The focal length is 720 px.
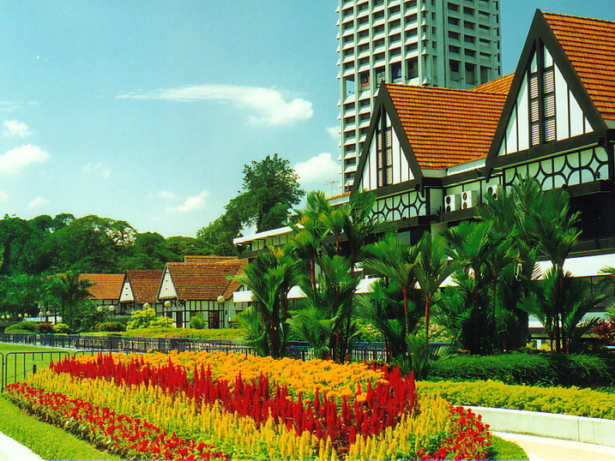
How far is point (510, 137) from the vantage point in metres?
28.9

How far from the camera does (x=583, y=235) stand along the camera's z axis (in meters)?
26.5

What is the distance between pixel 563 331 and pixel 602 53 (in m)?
15.2

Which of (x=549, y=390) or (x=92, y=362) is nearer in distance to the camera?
(x=549, y=390)

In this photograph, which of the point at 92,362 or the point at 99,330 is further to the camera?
the point at 99,330

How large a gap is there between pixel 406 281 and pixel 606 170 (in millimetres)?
12955

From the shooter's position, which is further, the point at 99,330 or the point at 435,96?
the point at 99,330

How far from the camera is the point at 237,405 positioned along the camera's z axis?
32.0 feet

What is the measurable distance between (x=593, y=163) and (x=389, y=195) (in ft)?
40.4

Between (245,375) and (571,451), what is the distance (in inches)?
205

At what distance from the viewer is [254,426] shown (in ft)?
28.8

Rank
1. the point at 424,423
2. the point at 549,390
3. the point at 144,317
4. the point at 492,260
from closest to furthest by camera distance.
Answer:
the point at 424,423, the point at 549,390, the point at 492,260, the point at 144,317

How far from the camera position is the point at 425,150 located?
34283mm

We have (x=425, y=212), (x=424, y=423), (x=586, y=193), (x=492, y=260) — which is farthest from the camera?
(x=425, y=212)

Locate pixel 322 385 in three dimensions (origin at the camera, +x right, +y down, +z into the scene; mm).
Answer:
(247, 2476, 11499)

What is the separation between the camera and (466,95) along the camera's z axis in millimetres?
38424

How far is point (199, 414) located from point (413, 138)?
26.2 m

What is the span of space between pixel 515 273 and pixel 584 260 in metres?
9.91

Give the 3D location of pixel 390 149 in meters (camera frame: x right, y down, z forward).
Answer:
(4.14, -4.03, 35.73)

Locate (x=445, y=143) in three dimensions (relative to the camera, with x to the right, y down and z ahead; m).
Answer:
(6.78, -4.27, 35.25)

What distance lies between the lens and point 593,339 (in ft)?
59.0

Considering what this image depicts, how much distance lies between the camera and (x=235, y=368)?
1351 centimetres

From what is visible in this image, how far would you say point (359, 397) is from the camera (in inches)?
379
